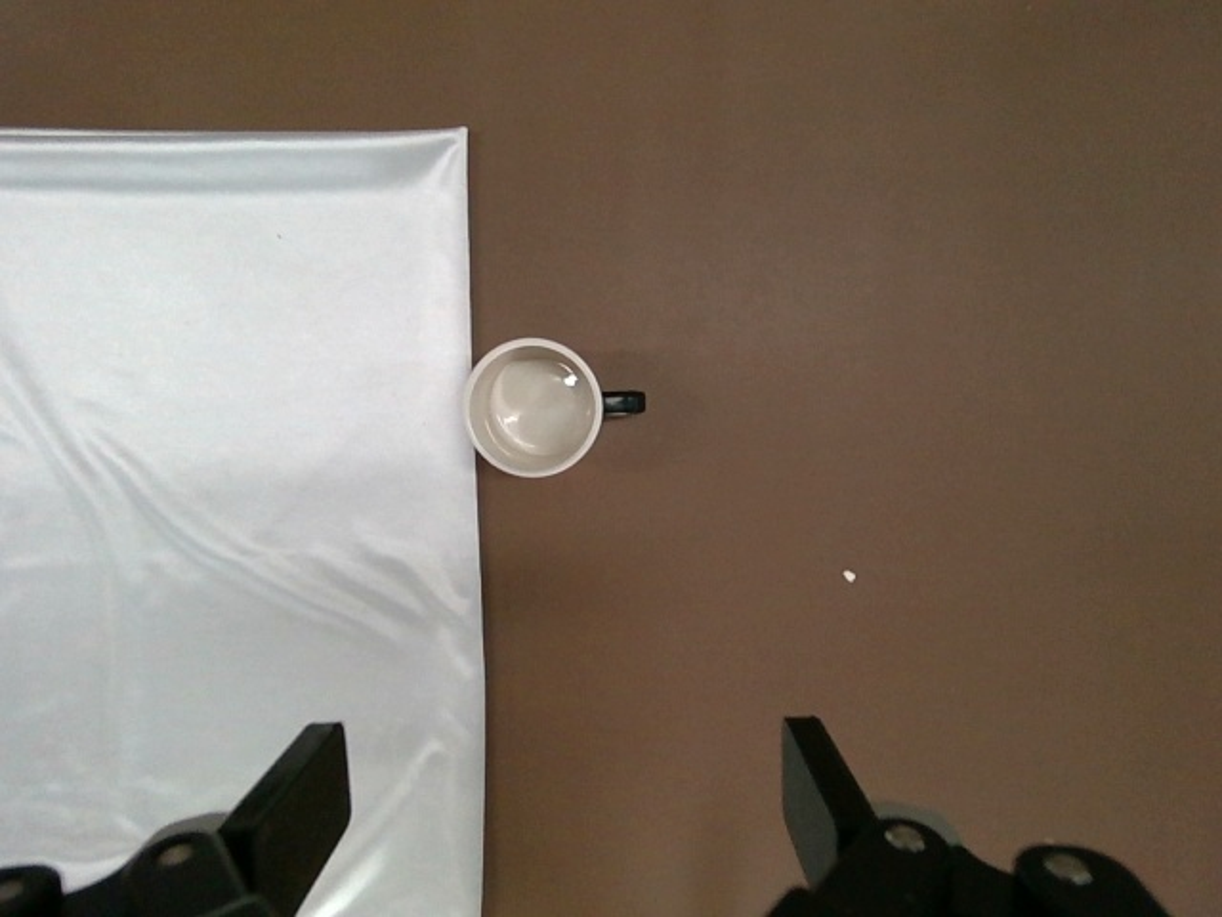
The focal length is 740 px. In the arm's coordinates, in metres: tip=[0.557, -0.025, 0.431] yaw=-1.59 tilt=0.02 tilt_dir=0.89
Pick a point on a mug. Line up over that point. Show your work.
Mug: pixel (533, 405)
Spot straight below the gripper: (606, 481)
Gap right in the image ~ -0.056 m
Gap up in the image ~ 0.062 m
Image right, in the arm's axes = (cos(yaw), sin(yaw)) = (cos(-1.59), sin(-1.59)) = (-0.019, -1.000)
Image up, in the arm's axes = (-sin(yaw), cos(yaw)) = (1.000, -0.019)
Move = gap right * image right + gap up * image up = -0.056 * (-0.019, -1.000) + 0.062 * (1.000, -0.019) = (0.063, 0.055) m
Goal = tip + move = (0.557, -0.025) + (0.063, 0.055) = (0.620, 0.030) m
Length of the move = sqrt(0.063**2 + 0.055**2) = 0.084 m
Lined up before the move (within 0.02 m)? 0.084 >= 0.02, so no
